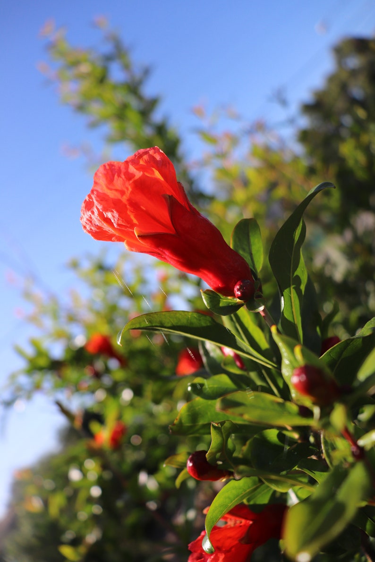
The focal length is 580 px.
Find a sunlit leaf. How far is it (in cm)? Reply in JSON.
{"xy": [194, 331], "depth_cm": 19.3}
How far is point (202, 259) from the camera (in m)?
0.188
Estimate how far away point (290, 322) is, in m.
0.194
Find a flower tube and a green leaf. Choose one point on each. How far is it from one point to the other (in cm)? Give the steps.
Flower tube: pixel (160, 219), depth: about 18.6 cm
Green leaf: pixel (292, 267), depth: about 19.0 cm
Gap across the image: about 4.5 cm
Depth gap = 19.0 - 18.6 = 0.4 cm
Straight-line distance = sqrt(gap across the image^2 + depth gap^2) = sqrt(4.5^2 + 0.4^2) = 4.5 cm
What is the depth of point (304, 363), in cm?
14.3
